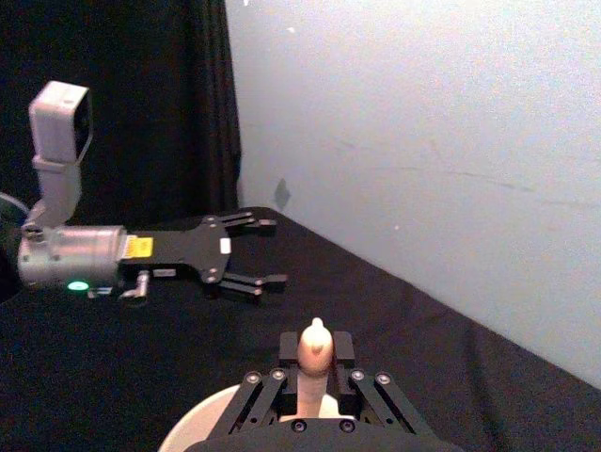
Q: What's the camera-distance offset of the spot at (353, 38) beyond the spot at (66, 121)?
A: The spot at (353, 38) sits 32.1 cm further back.
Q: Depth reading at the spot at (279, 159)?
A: Approximately 79.3 cm.
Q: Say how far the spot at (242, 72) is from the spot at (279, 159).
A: It's about 23.8 cm.
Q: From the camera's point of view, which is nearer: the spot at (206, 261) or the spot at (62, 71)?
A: The spot at (206, 261).
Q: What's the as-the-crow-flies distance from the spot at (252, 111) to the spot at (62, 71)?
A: Roughly 39.3 cm in a straight line.
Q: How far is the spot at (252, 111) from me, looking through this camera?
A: 84.9 cm.
